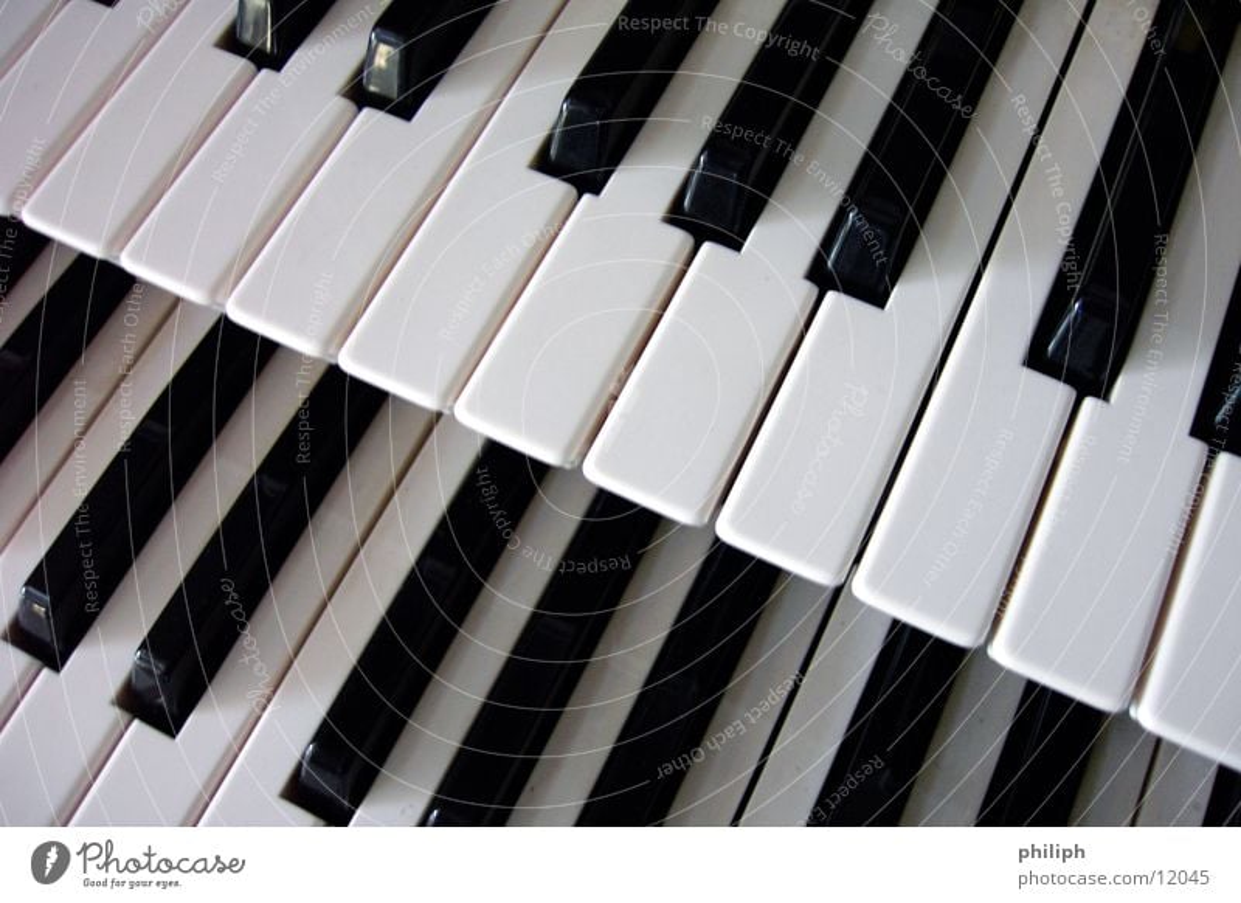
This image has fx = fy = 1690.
Say the depth of the black piano key at (411, 636).
Answer:
The estimated depth of the black piano key at (411, 636) from the camera is 12.6 inches.
What distance separates the white piano key at (262, 652) from the camera?
Answer:
The camera is separated from the white piano key at (262, 652) by 12.6 inches.
How far off is the spot at (1116, 747) from whoever took this picture?
Answer:
The spot at (1116, 747) lies at roughly 12.9 inches from the camera.
